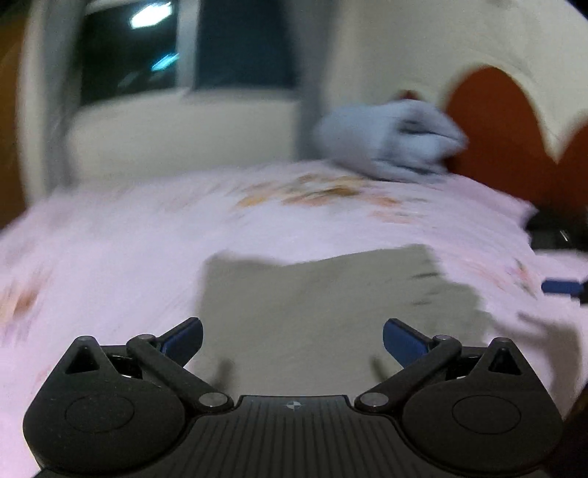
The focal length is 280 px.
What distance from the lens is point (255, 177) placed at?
1047mm

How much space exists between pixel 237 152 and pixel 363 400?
1817mm

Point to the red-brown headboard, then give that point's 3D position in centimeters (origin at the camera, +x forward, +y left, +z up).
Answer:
(504, 135), at (78.2, -86.5, 48.6)

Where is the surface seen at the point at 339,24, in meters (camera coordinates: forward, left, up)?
(1.381, -0.335, 1.603)

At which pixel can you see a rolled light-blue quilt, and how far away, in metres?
[393, 143], 0.917 metres

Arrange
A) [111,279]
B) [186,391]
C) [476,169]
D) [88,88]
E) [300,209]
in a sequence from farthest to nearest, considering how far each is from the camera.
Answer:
[88,88]
[476,169]
[300,209]
[111,279]
[186,391]

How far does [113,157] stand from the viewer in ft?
4.606

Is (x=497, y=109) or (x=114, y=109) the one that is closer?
(x=497, y=109)

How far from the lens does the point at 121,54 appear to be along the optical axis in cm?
115.8

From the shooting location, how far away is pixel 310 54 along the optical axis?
4.768ft

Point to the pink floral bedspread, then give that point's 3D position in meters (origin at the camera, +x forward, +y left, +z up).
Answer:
(110, 257), at (0.502, 0.390, -0.004)

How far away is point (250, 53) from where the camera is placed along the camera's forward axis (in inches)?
57.55

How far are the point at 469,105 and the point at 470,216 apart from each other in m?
0.630

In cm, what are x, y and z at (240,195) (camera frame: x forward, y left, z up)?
(84.6, 15.8, 19.1)

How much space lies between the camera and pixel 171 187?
971 millimetres

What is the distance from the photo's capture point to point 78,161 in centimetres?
131.5

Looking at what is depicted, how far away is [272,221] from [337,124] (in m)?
0.773

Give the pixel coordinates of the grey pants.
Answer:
(330, 305)

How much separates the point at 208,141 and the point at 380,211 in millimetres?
1326

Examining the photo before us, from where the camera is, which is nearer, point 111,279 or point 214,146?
point 111,279

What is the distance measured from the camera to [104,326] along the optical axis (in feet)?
1.011
